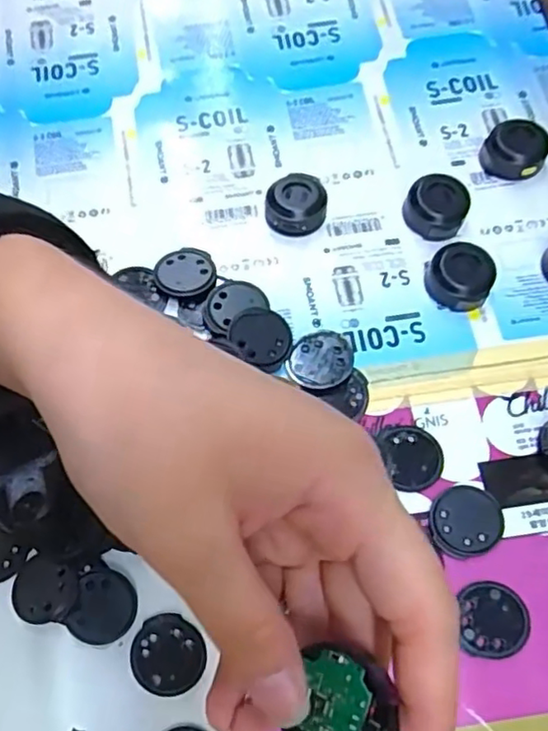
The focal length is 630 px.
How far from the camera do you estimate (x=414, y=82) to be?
1.244 feet

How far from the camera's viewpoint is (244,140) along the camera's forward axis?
0.35 m

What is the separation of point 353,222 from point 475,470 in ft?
0.45

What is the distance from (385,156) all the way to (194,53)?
12.7 centimetres

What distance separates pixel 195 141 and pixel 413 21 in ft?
0.48

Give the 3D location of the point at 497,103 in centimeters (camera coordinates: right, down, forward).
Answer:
(11.6, -13.4, 37.3)

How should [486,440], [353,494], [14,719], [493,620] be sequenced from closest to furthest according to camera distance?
[353,494], [14,719], [493,620], [486,440]

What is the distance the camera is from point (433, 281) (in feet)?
1.01

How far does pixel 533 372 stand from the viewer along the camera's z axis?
0.969 ft

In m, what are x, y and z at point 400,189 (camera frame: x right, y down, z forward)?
(0.063, -0.085, 0.344)

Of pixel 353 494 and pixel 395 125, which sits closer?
pixel 353 494

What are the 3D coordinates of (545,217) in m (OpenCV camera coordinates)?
(0.134, -0.069, 0.341)

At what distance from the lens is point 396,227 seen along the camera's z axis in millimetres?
330

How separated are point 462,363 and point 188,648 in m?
0.17

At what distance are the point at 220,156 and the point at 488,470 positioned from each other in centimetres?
20.9

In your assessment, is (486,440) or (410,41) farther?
(410,41)

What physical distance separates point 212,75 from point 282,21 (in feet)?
0.18

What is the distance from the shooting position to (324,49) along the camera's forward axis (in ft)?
1.28

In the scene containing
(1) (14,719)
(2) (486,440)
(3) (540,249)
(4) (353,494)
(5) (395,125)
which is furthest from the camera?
(5) (395,125)

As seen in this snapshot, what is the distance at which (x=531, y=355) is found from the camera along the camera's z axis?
30.0 centimetres

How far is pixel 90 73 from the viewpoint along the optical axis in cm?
37.8

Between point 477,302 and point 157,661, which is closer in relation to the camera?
point 157,661

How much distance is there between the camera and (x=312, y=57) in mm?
390
